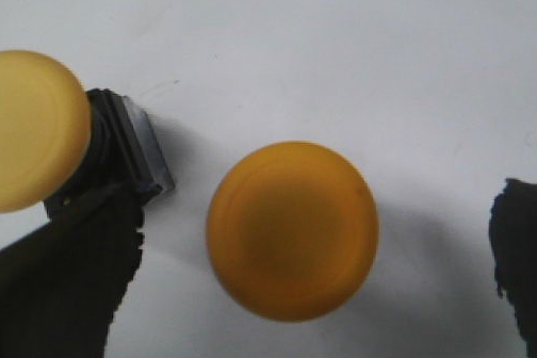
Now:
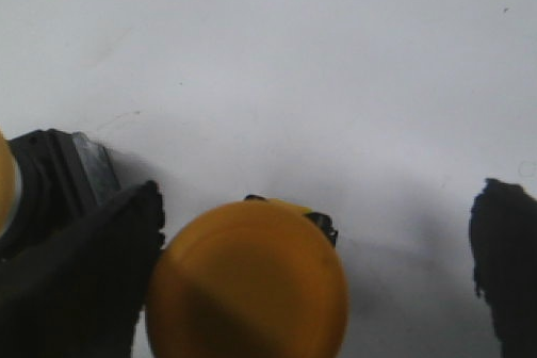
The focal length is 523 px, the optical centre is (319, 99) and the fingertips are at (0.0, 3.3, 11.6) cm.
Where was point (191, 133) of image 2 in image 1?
[224, 101]
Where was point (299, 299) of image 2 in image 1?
[337, 223]
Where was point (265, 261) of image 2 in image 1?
[307, 190]
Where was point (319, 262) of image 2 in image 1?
[354, 192]
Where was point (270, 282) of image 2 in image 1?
[311, 208]
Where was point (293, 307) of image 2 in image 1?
[332, 229]
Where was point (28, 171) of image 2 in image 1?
[95, 121]
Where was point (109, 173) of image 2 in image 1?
[150, 135]
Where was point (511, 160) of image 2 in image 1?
[517, 132]
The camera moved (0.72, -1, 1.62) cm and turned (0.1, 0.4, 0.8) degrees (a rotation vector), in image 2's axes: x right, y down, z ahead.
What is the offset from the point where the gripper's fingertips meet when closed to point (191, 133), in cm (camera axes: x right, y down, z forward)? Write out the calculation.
Same point in image 1: (224, 101)
Lens distortion: small
With the camera's turn undone = (224, 101) rotated by (-0.1, -0.4, -0.8) degrees = (220, 103)
Shift in y = 103 - 133 = -30 px
Pixels from centre = 103 - 99 = 4 px
Depth = (focal length * move down - pixels from centre * move ahead) / shift = (523 * (-1) - 4 * 1.62) / (-30) = (-523 - 6.48) / (-30) = -529.48 / (-30) = 17.6 cm
Right of the camera = (x - centre x) * depth / focal length = (191 - 319) * 17.6 / 523 = -4.3 cm
Down from the camera = (y - centre y) * depth / focal length = (133 - 99) * 17.6 / 523 = 1.1 cm
Offset = (right, down, depth) - fingertips = (-4.3, 1.1, 17.6) - (0.0, 3.3, 11.6) = (-4.3, -2.2, 6.0) cm
Between the fingers? no
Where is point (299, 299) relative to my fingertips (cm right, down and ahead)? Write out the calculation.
Same point in image 1: (337, 223)
Lens distortion: small
With the camera's turn undone = (337, 223) rotated by (-0.1, -0.4, -0.8) degrees = (335, 224)
Shift in y = 224 - 299 = -75 px
Pixels from centre = 224 - 99 = 125 px
Depth = (focal length * move down - pixels from centre * move ahead) / shift = (523 * (-1) - 125 * 1.62) / (-75) = (-523 - 202.5) / (-75) = -725.5 / (-75) = 9.7 cm
Right of the camera = (x - centre x) * depth / focal length = (299 - 319) * 9.7 / 523 = -0.4 cm
Down from the camera = (y - centre y) * depth / focal length = (299 - 99) * 9.7 / 523 = 3.7 cm
Offset = (right, down, depth) - fingertips = (-0.4, 3.7, 9.7) - (0.0, 3.3, 11.6) = (-0.4, 0.4, -1.9) cm
Between the fingers? yes
